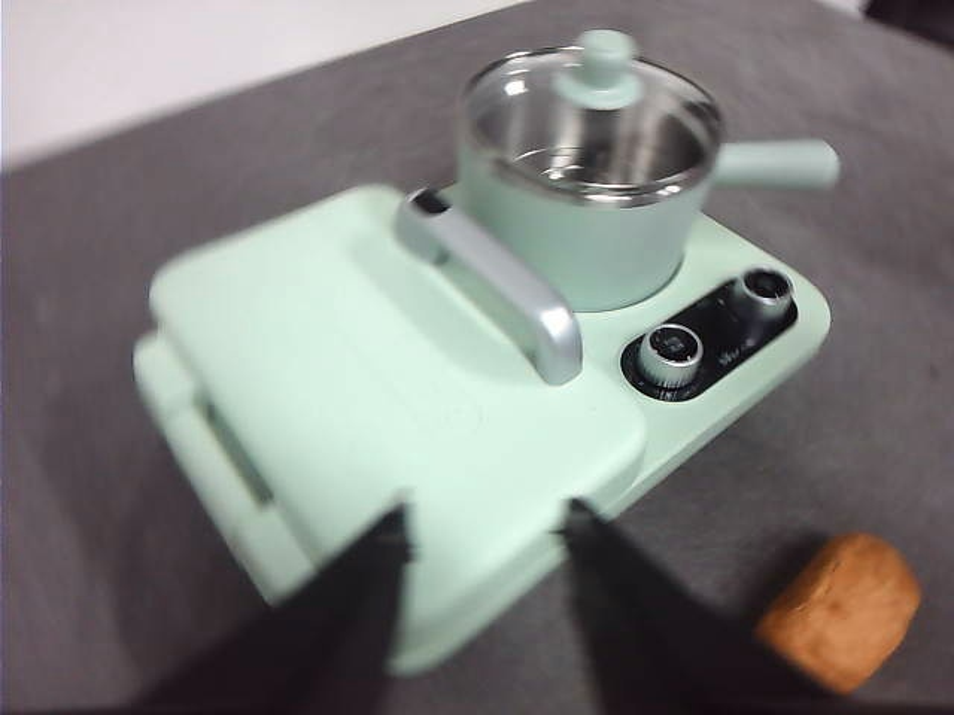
- forward distance from fingertips along the gripper's pointing direction to the lid knob located at [601, 82]: 30 cm
- the lid knob located at [601, 82] up/down from approach axis (gripper frame): 8 cm up
- the lid knob located at [601, 82] sideways distance from gripper: 6 cm right
